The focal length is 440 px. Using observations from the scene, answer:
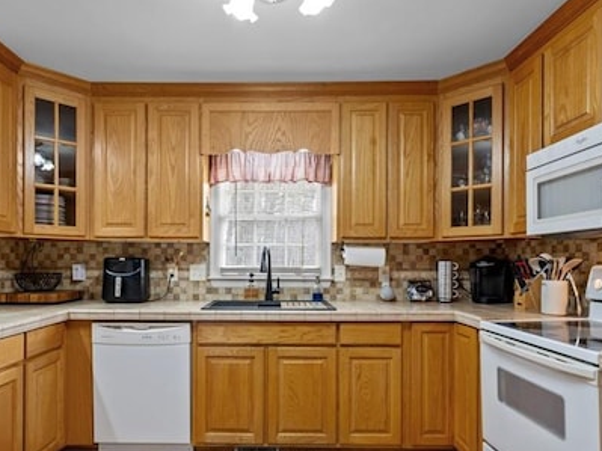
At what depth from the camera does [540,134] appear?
235 cm

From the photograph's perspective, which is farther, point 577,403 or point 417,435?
point 417,435

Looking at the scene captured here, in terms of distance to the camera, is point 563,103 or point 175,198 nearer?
point 563,103

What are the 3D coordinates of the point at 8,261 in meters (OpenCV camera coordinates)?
(-2.00, 0.25, 2.85)

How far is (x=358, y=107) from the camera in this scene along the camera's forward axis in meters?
2.96

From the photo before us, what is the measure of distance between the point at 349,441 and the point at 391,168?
1.71 metres

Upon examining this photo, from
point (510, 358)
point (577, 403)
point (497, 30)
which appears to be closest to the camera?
point (577, 403)

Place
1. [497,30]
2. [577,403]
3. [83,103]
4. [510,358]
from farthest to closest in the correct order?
[83,103] → [497,30] → [510,358] → [577,403]

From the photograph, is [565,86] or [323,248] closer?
[565,86]

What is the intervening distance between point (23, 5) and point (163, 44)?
66 centimetres

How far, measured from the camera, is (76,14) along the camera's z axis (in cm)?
210

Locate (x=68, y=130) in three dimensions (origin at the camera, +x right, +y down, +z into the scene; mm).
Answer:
(-1497, -606, 2770)

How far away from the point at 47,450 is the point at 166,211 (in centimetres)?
153

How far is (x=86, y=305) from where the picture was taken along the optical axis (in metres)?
2.68

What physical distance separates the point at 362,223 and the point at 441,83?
1.02 meters

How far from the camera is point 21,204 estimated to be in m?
2.51

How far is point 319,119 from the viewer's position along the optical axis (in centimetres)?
295

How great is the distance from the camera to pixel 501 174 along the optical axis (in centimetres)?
267

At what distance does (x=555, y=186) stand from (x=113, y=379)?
8.25ft

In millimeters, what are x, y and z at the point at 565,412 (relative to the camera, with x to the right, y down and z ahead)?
(909, 651, 1536)

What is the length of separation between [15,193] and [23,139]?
33cm

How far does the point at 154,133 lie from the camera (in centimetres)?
288

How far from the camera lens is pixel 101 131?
285cm
